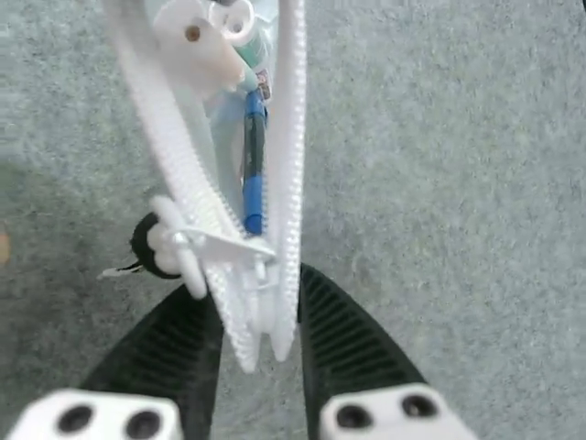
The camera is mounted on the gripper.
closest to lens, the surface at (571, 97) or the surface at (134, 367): the surface at (134, 367)
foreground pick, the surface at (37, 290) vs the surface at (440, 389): the surface at (37, 290)
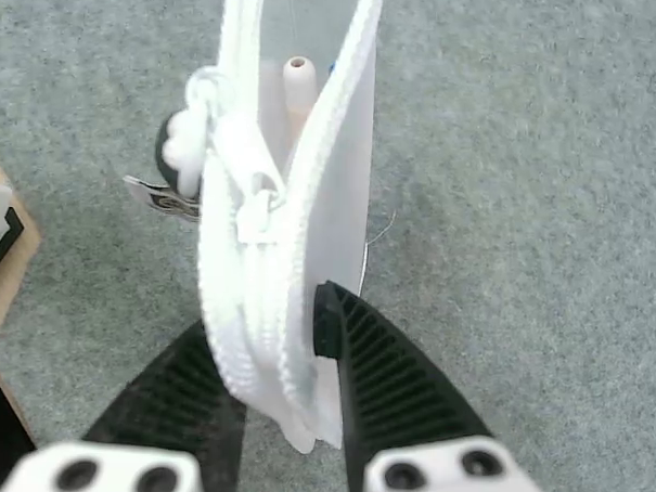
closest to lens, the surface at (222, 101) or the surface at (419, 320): the surface at (222, 101)
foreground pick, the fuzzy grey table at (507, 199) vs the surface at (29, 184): the surface at (29, 184)
